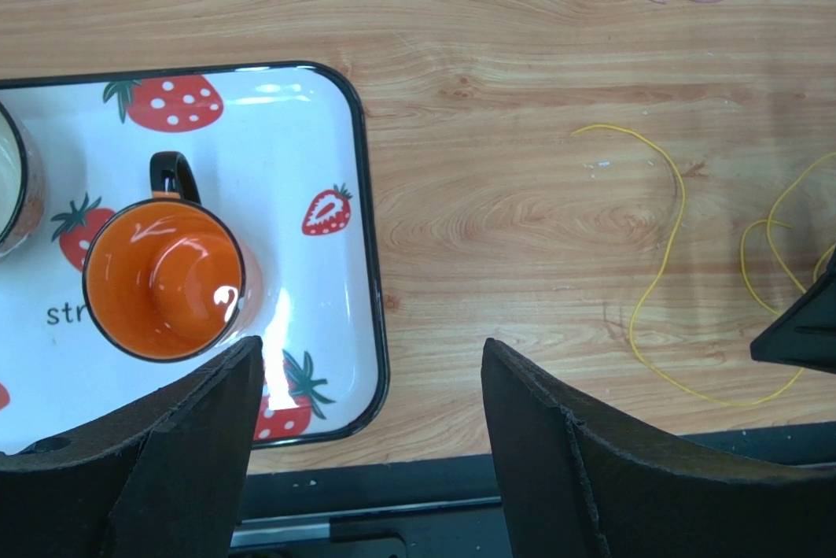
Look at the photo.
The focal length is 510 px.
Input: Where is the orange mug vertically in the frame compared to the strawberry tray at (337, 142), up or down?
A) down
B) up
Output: A
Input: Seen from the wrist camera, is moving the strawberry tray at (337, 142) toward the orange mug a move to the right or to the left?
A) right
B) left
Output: B
